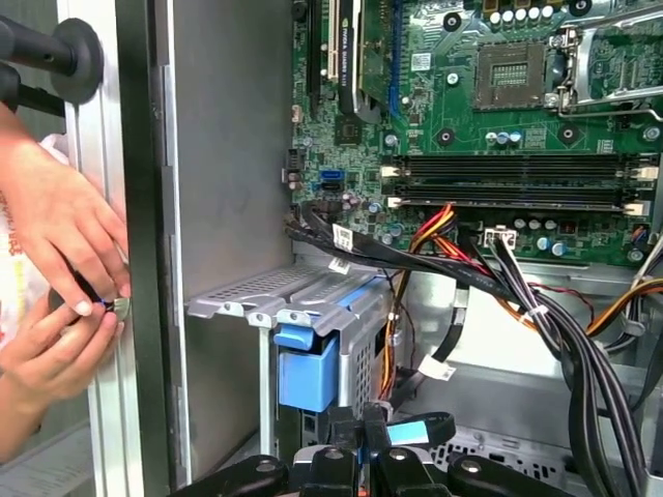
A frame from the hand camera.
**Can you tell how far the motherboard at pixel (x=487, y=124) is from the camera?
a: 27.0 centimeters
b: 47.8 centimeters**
a

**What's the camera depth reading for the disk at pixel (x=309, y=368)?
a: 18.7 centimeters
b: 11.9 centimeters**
a

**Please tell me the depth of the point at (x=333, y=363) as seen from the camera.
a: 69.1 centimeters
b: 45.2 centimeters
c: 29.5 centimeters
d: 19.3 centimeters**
d

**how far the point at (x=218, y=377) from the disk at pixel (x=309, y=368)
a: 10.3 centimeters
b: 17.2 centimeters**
a

